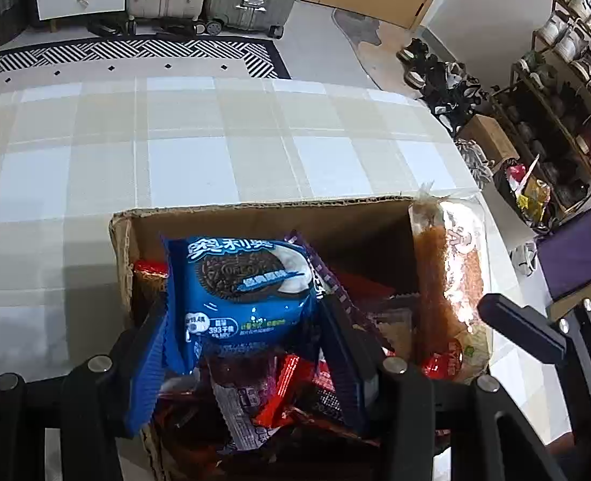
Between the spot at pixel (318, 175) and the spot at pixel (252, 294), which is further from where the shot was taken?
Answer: spot at pixel (318, 175)
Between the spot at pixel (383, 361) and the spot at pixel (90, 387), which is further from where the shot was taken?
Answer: spot at pixel (383, 361)
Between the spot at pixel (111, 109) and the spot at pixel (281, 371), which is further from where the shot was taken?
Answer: spot at pixel (111, 109)
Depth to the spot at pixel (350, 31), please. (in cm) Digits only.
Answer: 163.3
